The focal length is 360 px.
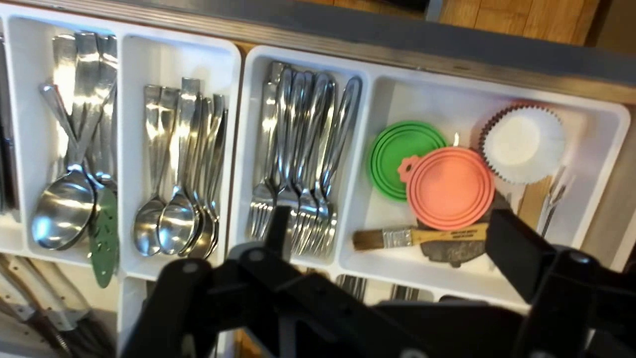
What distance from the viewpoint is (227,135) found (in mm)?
371

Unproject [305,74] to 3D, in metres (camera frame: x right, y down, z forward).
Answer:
(-0.016, -0.111, 0.380)

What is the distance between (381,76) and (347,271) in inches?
8.25

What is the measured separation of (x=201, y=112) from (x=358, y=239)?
0.743ft

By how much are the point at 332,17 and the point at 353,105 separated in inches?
3.45

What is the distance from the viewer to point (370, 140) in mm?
398

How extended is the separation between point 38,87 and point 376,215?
1.278 ft

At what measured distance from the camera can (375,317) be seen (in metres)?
0.081

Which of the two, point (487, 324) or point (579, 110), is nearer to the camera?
point (487, 324)

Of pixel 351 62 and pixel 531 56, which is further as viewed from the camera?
pixel 351 62

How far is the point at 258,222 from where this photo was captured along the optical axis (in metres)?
0.411

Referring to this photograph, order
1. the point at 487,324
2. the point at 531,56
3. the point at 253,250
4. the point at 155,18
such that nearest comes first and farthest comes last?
1. the point at 487,324
2. the point at 253,250
3. the point at 531,56
4. the point at 155,18

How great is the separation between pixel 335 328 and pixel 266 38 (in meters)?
0.328

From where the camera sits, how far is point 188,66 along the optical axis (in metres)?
0.385

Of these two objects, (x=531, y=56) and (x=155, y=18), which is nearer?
(x=531, y=56)

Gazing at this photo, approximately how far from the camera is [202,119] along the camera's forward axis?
396mm

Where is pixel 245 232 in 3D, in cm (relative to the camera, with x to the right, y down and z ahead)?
(-8.6, 6.0, 41.4)

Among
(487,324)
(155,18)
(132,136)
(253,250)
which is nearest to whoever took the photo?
(487,324)

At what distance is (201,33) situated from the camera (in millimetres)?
359

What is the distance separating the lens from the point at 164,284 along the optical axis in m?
0.100

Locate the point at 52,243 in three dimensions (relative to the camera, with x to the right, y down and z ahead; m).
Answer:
(-0.297, 0.070, 0.404)

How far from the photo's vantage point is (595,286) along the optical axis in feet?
0.316

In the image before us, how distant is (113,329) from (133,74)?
1.138 ft
